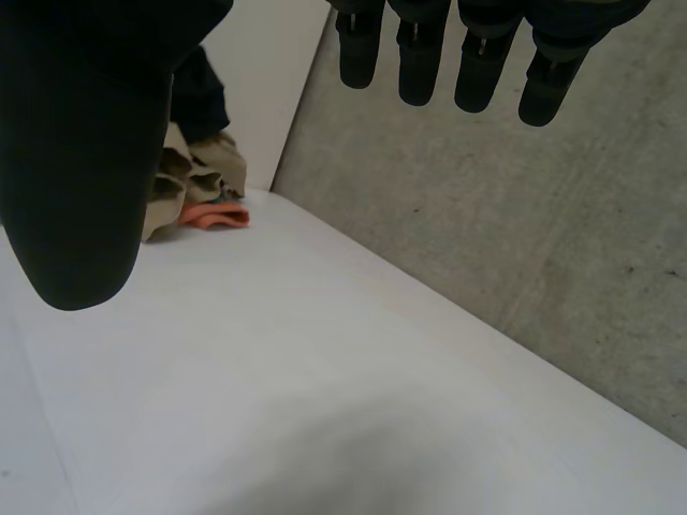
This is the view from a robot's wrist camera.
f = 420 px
**Question:** Compared with the spot at (574, 126), is the spot at (301, 302) closer to the camera?
**Answer:** yes

**Question:** Compared with the spot at (527, 159), is the spot at (603, 451) closer to the camera?
**Answer:** yes

**Question:** Compared with the spot at (306, 471), is the spot at (386, 277) closer to the camera?
**Answer:** no

**Question:** Please tell me the depth of the spot at (658, 265) as seen from the camera. [cm]
**Answer:** 48.5 centimeters

